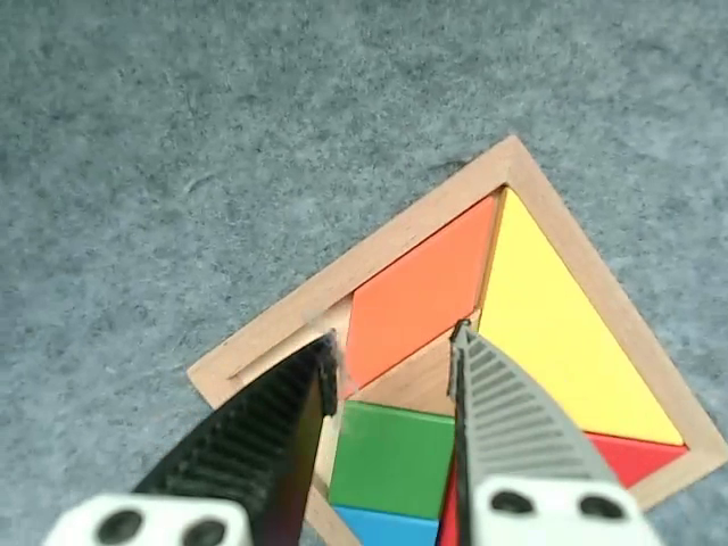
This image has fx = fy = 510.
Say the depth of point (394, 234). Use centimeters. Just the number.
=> 15.0
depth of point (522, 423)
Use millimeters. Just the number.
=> 92
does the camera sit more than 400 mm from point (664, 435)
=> No.
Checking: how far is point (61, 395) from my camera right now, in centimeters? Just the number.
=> 17.0
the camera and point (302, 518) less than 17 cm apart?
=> Yes.
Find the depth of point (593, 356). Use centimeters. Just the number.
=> 15.3
